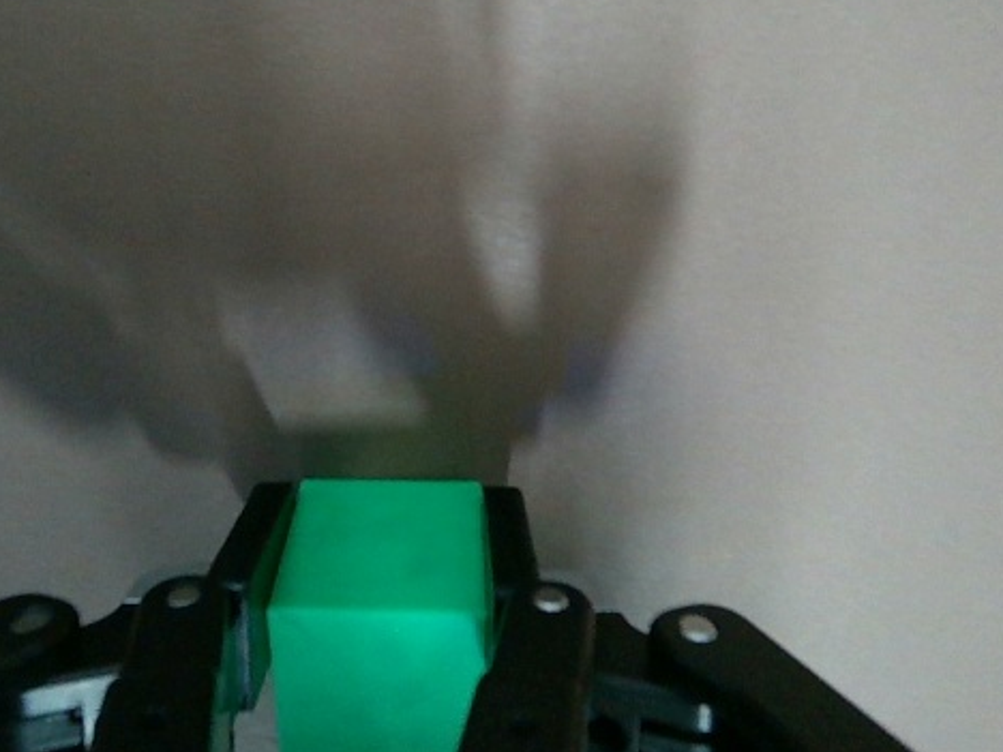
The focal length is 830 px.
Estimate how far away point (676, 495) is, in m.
0.17
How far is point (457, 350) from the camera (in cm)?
15.2
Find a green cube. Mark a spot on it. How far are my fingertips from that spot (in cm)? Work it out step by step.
Where the fingertips would meet: pixel (387, 569), depth ≈ 16.4 cm
Green cube: pixel (378, 615), depth ≈ 12.4 cm
Forward = object depth − fingertip depth = 12.4 − 16.4 = -4.0 cm
Right of the fingertips ≈ 0.1 cm
Down from the fingertips ≈ -0.8 cm
Total distance = √(forward² + right² + down²) = √((-4.0)² + 0.1² + (-0.8)²) = 4.1 cm
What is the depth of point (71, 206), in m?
0.14
